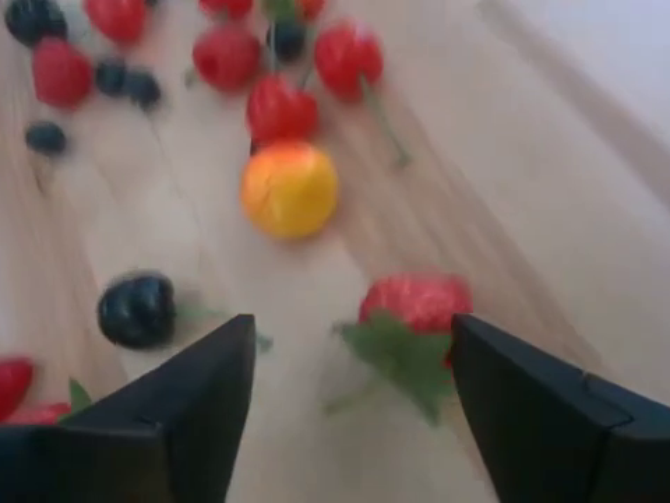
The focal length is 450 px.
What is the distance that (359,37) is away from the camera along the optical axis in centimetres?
15.3

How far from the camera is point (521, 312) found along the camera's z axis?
13.6cm

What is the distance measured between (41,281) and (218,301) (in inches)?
2.95

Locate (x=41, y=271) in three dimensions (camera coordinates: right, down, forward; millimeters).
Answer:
(-114, 8, 170)

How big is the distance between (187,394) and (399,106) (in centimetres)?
13.2

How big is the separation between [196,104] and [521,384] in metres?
0.159

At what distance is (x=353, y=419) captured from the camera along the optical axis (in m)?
0.134

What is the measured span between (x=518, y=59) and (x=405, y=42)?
0.041 metres

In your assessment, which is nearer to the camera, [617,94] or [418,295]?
[418,295]

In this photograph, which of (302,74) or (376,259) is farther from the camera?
(302,74)

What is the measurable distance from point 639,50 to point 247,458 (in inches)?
7.28

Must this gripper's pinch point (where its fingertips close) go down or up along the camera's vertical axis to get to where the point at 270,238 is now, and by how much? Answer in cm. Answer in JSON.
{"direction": "up", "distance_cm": 2.5}

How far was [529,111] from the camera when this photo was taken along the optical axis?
15.5 cm

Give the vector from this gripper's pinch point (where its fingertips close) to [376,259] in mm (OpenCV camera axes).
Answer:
(7, -18, 39)

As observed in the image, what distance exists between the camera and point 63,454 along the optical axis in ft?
0.117

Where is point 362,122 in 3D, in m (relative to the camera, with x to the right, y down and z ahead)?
(0.010, -0.047, 0.165)

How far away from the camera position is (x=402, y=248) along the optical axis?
0.486 feet

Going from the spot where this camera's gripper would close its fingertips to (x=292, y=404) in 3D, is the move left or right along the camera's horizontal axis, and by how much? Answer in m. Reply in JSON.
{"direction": "left", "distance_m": 0.020}

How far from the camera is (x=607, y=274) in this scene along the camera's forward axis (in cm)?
13.5

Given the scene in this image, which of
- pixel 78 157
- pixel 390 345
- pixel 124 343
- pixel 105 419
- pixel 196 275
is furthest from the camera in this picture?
pixel 78 157

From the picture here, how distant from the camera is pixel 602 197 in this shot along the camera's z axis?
142 mm

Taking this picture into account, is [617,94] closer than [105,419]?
No

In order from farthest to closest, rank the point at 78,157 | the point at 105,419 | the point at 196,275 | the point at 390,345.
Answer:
the point at 78,157 → the point at 196,275 → the point at 390,345 → the point at 105,419

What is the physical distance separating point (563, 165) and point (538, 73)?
0.120 ft

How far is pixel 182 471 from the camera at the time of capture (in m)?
0.060

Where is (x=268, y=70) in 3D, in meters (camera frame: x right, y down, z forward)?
(-0.026, -0.072, 0.179)

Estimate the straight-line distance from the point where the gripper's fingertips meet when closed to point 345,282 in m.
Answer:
0.039
